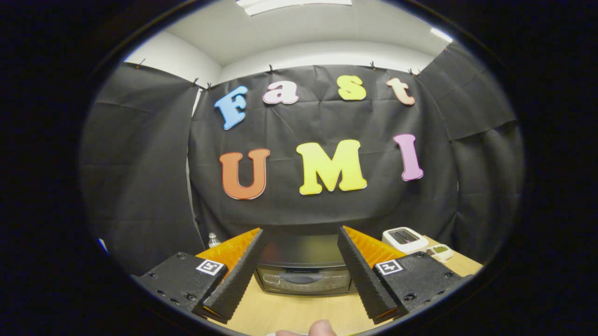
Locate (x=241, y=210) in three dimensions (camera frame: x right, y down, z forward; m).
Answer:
(-0.337, 0.249, 0.751)

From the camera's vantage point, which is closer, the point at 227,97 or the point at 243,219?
the point at 243,219

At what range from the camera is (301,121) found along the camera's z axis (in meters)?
0.831

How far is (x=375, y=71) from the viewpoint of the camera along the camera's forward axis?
86.9 cm

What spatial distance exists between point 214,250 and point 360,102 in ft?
3.416

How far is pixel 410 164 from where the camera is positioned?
708 millimetres

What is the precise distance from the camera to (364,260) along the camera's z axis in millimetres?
78

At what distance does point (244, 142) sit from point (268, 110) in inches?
10.98

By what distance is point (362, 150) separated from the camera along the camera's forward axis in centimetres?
77.7

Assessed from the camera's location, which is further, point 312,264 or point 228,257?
point 312,264

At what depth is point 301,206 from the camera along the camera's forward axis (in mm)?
739

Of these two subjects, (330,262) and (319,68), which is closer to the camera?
(330,262)

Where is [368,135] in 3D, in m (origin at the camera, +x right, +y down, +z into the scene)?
(0.376, -0.237, 0.792)

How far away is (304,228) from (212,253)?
0.686 metres

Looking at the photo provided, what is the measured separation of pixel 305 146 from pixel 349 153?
9.52 inches

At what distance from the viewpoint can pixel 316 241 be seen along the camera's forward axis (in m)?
0.495

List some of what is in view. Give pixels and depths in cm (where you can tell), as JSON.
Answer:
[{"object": "white toaster-like appliance", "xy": [404, 238], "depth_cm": 40.0}, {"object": "wooden table", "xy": [290, 312]}, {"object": "black toaster oven", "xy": [302, 268], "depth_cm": 30.4}, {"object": "small clear bottle", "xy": [213, 240]}]

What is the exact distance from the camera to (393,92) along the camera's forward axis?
2.656 feet
